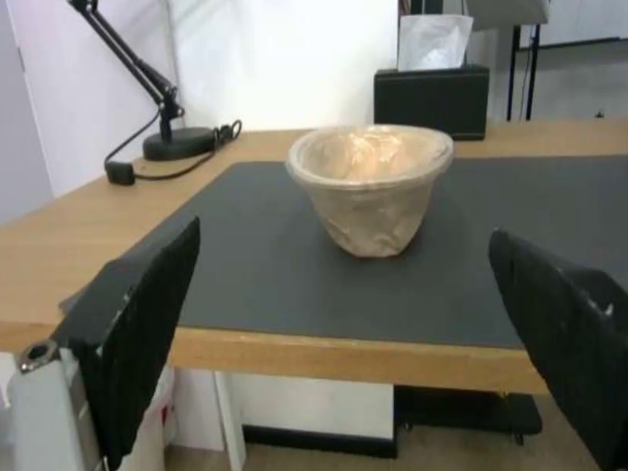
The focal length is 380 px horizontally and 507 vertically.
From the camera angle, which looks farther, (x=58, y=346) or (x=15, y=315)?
(x=15, y=315)

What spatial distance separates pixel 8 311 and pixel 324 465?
101.9 cm

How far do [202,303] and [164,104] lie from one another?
1.751ft

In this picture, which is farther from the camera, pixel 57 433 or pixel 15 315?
pixel 15 315

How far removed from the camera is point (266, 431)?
121.7 centimetres

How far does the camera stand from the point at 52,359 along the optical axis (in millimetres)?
73

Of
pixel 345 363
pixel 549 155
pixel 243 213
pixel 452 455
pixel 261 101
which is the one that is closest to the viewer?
pixel 345 363

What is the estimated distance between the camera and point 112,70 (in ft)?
2.974

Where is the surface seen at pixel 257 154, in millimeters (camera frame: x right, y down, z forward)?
(-104, -113, 705)

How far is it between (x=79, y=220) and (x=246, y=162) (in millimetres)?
256

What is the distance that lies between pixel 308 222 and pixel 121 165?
355 millimetres

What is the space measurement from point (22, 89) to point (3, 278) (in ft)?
2.551

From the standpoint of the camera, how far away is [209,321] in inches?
11.45

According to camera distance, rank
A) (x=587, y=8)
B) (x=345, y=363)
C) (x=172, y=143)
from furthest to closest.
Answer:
(x=587, y=8)
(x=172, y=143)
(x=345, y=363)

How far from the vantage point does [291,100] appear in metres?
0.881

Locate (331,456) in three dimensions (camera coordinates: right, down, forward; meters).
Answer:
(0.056, 0.529, 1.189)

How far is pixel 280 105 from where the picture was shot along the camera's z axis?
0.889 m

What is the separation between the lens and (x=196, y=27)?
2.887 ft

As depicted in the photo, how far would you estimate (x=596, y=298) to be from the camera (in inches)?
3.34

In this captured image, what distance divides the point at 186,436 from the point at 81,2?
0.983 metres

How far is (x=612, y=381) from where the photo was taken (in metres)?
0.078

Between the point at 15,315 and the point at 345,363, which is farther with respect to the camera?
the point at 15,315

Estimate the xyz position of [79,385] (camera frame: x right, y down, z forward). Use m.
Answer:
(-0.046, 0.022, 0.074)
